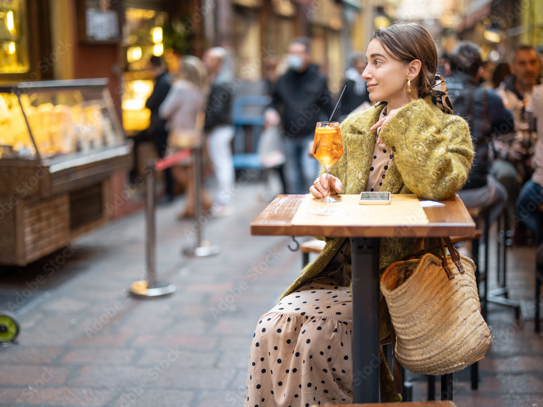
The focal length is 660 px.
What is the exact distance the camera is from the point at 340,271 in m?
2.79

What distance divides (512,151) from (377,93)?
12.9ft

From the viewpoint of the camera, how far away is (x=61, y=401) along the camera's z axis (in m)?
3.35

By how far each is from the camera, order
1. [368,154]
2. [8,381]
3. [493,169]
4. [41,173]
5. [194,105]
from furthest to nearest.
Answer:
1. [194,105]
2. [493,169]
3. [41,173]
4. [8,381]
5. [368,154]

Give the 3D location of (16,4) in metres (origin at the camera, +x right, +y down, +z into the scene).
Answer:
(-2.40, -1.88, 6.19)

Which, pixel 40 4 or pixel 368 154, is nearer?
pixel 368 154

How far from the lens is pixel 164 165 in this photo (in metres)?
5.45

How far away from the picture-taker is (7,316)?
13.3ft

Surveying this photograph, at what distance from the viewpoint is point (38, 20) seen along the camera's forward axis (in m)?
6.49

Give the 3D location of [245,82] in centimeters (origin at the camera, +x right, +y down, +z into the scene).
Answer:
(-44, -202, 1089)

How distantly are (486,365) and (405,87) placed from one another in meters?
1.93

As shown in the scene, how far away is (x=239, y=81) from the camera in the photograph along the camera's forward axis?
10.8 m

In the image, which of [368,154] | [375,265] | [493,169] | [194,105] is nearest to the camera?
[375,265]

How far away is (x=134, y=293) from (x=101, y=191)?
1.56 meters

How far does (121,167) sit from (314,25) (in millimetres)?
14821

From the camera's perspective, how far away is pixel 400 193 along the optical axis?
250 cm

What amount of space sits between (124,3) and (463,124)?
6.59 meters

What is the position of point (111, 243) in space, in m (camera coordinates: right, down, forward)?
(-1.63, 0.40, 6.67)

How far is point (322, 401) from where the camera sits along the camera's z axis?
2439 millimetres

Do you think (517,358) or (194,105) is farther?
(194,105)

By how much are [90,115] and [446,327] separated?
4543 mm

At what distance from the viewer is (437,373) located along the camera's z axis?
2.18 meters

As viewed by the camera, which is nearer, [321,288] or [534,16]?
[321,288]
